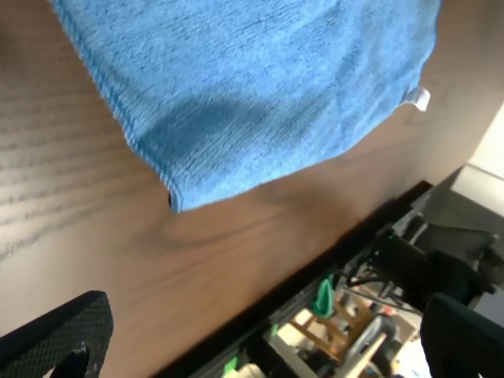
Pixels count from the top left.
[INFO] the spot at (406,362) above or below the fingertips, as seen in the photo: below
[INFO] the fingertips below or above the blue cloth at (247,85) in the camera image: below
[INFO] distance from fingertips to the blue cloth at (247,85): 13.0 centimetres
